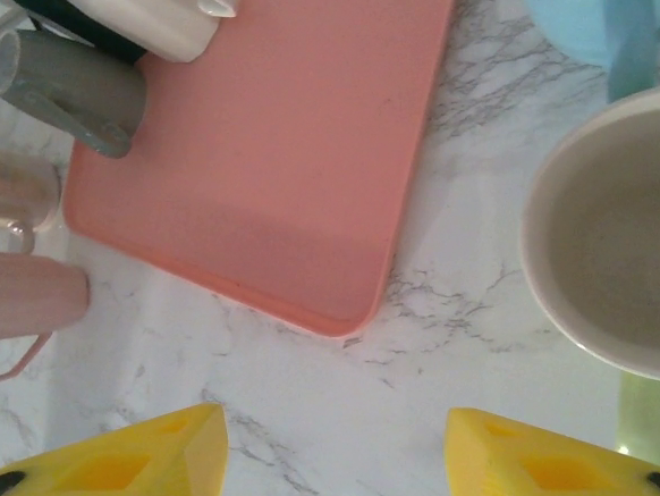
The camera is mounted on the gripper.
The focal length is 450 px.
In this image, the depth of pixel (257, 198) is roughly 34 cm.
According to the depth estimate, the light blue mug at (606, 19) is 15 cm from the camera.
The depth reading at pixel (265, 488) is 32 cm.
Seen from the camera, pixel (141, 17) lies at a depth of 34 cm.
